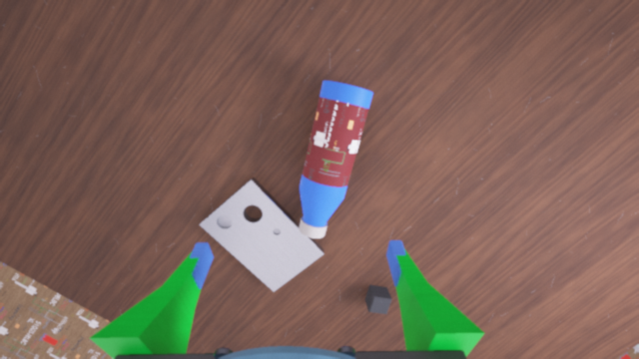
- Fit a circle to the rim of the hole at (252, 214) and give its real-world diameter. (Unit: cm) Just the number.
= 2
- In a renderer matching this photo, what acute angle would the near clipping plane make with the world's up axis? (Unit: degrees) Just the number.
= 73
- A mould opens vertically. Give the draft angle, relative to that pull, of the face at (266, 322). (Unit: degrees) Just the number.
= 90
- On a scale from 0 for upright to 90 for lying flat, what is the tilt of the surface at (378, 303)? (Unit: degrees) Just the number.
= 88
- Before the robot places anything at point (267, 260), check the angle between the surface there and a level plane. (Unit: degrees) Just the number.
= 0
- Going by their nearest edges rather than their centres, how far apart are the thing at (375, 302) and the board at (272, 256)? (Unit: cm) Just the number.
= 8
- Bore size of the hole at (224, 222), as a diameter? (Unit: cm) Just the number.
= 2
